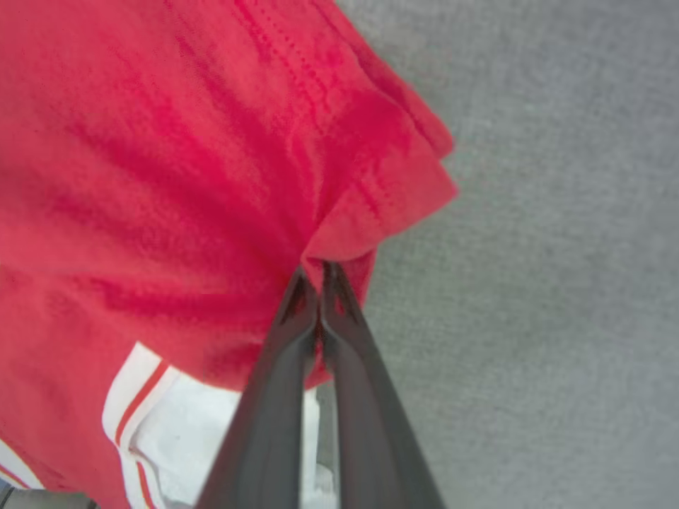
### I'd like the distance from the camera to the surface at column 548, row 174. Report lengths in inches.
about 4.5 inches

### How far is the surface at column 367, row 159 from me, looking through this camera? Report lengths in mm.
about 100 millimetres

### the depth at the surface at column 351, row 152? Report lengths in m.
about 0.102 metres

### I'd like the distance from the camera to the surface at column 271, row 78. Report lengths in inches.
about 4.0 inches

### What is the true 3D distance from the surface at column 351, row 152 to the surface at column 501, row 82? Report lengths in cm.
about 5.0 centimetres

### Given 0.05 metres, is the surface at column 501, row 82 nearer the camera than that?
no

